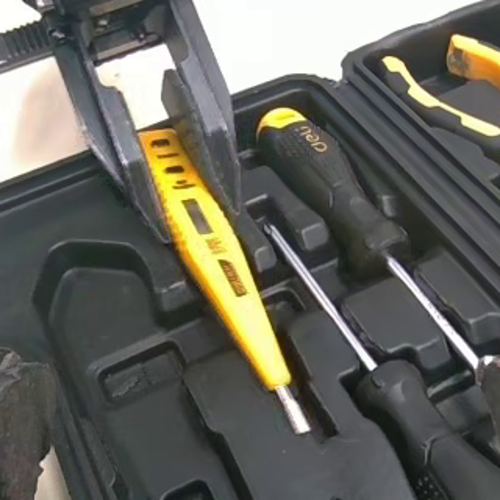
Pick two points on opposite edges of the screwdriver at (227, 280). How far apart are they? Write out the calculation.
Physical size ~ 1.6 cm
Edge pixels: (203, 293), (249, 270)
Size in pixels = sqrt((249 - 203)**2 + (293 - 270)**2) = 51 px
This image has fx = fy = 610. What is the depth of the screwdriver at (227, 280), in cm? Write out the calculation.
Depth = focal length * physical size / size in pixels = 610 * 1.6 / 51 = 19.1 cm
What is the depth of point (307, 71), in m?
0.269
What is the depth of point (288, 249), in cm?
20.8
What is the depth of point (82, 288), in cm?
21.4
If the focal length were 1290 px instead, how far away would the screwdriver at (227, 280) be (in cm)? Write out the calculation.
Depth = focal length * physical size / size in pixels = 1290 * 1.6 / 51 = 40.5 cm
